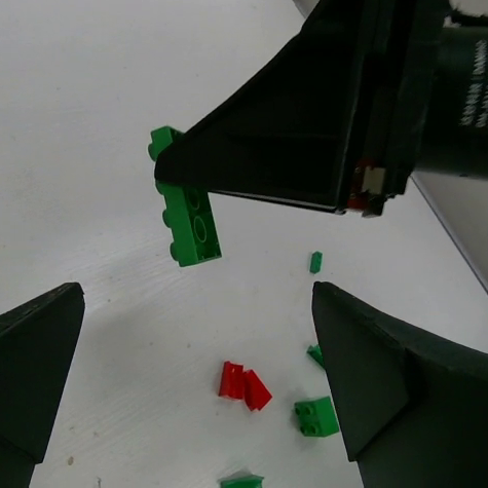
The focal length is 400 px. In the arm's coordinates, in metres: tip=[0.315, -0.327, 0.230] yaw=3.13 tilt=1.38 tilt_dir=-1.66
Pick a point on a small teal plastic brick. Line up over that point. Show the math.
Small teal plastic brick: at (315, 259)
Going straight down, the gripper lands at: (101, 377)
Offset right in the image ≈ 0.221 m
Offset up in the image ≈ 0.141 m
Image right, in the arm's axes = (cos(yaw), sin(yaw)) = (cos(3.13), sin(3.13)) = (-1.000, 0.012)
Image up, in the arm's axes = (-sin(yaw), cos(yaw)) = (-0.012, -1.000)
Move = offset right × image right + offset up × image up = 0.221 × (-1.000, 0.012) + 0.141 × (-0.012, -1.000) = (-0.223, -0.138) m
New position = tip + move = (0.315, -0.327) + (-0.223, -0.138) = (0.092, -0.465) m
Distance to move = √((-0.223)² + (-0.138)²) = 0.262 m
Lined up already (within 0.02 m)? 0.262 ≥ 0.02, so no
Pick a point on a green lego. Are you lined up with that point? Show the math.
Green lego: at (315, 415)
Going straight down, the gripper lands at: (101, 377)
Offset right in the image ≈ 0.189 m
Offset up in the image ≈ -0.026 m
Image right, in the arm's axes = (cos(yaw), sin(yaw)) = (cos(3.13), sin(3.13)) = (-1.000, 0.012)
Image up, in the arm's axes = (-sin(yaw), cos(yaw)) = (-0.012, -1.000)
Move = offset right × image right + offset up × image up = 0.189 × (-1.000, 0.012) + (-0.026) × (-0.012, -1.000) = (-0.189, 0.028) m
New position = tip + move = (0.315, -0.327) + (-0.189, 0.028) = (0.126, -0.299) m
Distance to move = √((-0.189)² + 0.028²) = 0.191 m
Lined up (within 0.02 m)? 0.191 ≥ 0.02, so no
